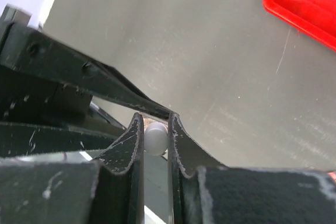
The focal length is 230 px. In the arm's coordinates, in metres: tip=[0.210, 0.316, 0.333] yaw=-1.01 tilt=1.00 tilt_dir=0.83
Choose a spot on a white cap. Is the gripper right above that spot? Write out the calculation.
White cap: at (157, 138)
Where the gripper would land: (223, 107)
Error right in the image ≈ 0.005 m (as if seen from straight overhead; perspective puts the point's pixel left of the landing spot)
Error up in the image ≈ -0.013 m
Image right, in the arm's axes = (cos(yaw), sin(yaw)) = (cos(-1.01), sin(-1.01)) = (0.532, -0.847)
Image up, in the arm's axes = (-sin(yaw), cos(yaw)) = (0.847, 0.532)
Move = error right × image right + error up × image up = 0.005 × (0.532, -0.847) + (-0.013) × (0.847, 0.532) = (-0.008, -0.011) m
Target = tip + move = (0.210, 0.316) + (-0.008, -0.011) = (0.202, 0.305) m
Length of the move = √((-0.008)² + (-0.011)²) = 0.014 m
Lined up (within 0.02 m)? 0.014 < 0.02, so yes
